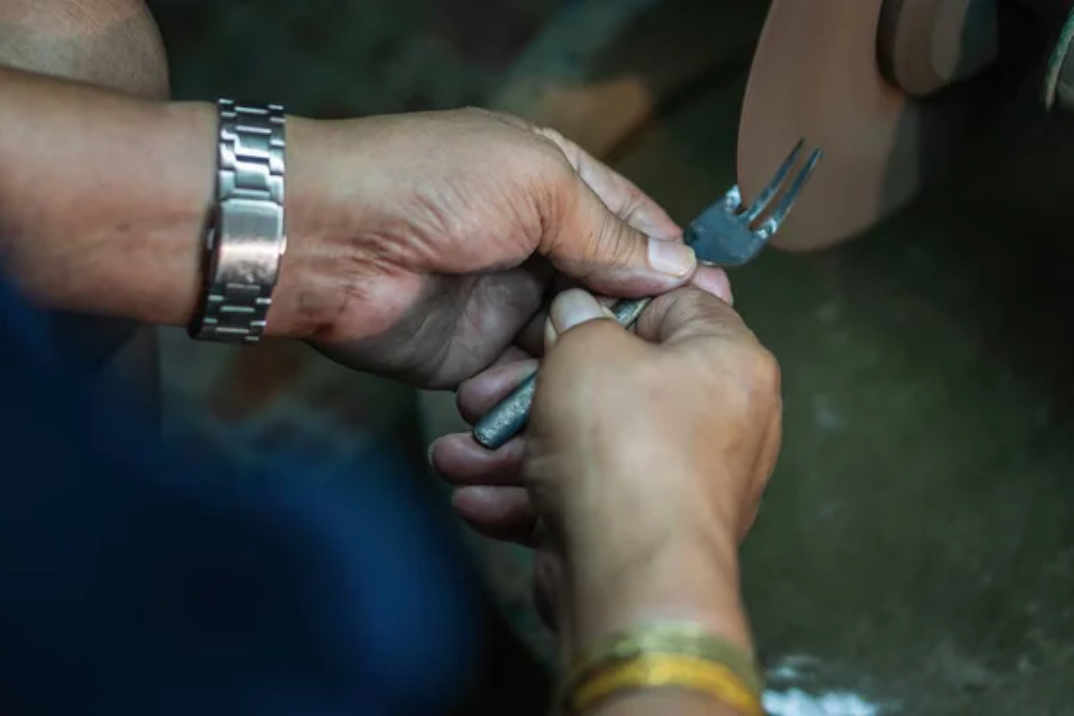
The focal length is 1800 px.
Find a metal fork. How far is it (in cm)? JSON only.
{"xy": [709, 244], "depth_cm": 59.5}
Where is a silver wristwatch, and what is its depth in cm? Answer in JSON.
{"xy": [244, 226], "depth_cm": 51.5}
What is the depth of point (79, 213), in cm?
50.8
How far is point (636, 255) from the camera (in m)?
0.566
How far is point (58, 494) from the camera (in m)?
0.492
